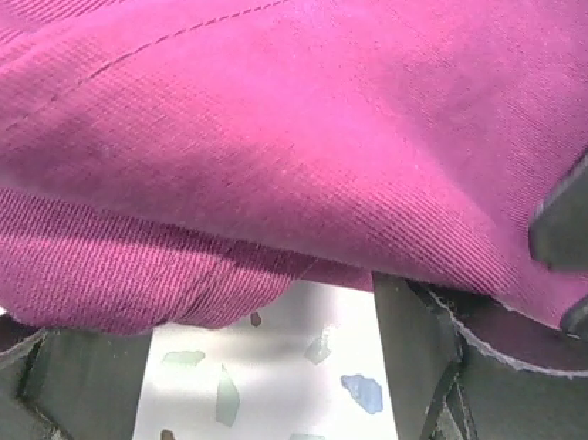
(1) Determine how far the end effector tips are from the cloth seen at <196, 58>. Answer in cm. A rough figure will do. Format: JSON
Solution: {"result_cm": 8}
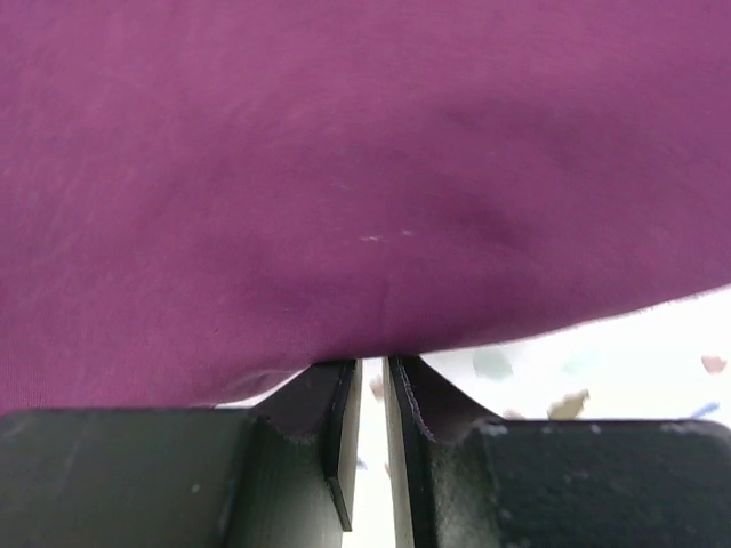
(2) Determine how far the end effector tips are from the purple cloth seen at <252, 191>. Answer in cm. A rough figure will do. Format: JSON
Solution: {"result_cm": 6}
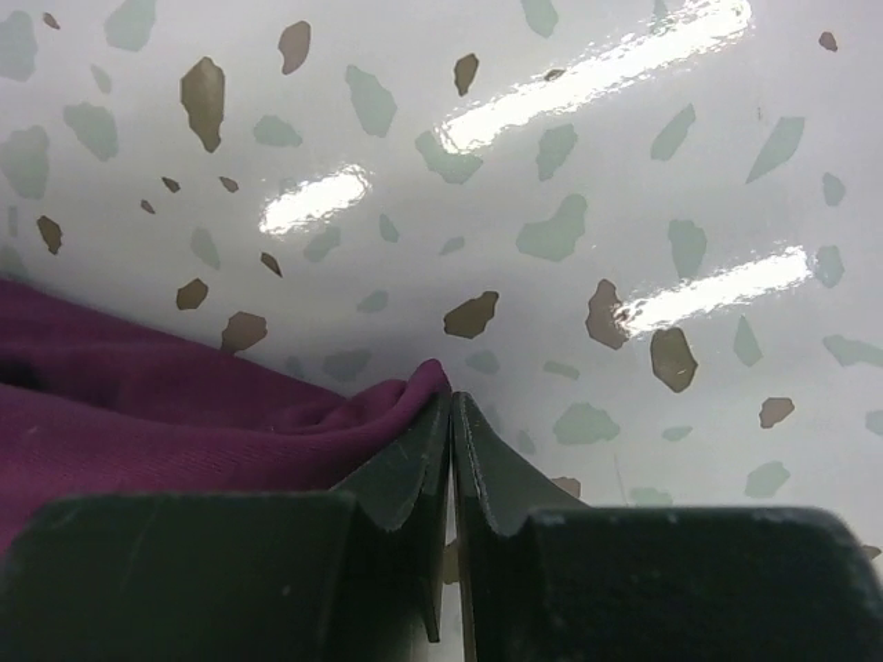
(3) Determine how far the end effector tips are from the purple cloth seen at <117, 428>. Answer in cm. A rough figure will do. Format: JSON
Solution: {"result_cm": 8}
